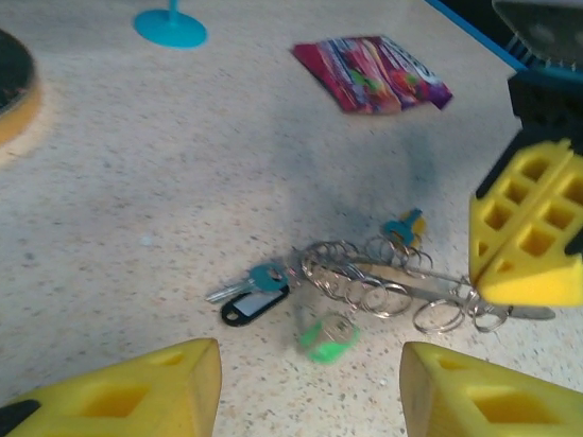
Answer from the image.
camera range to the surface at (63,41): 37.3cm
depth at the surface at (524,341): 30.4cm
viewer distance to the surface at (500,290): 15.8cm
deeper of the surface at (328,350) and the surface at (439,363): the surface at (328,350)
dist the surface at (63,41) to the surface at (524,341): 46.1cm
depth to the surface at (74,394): 6.9cm
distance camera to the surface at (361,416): 23.7cm
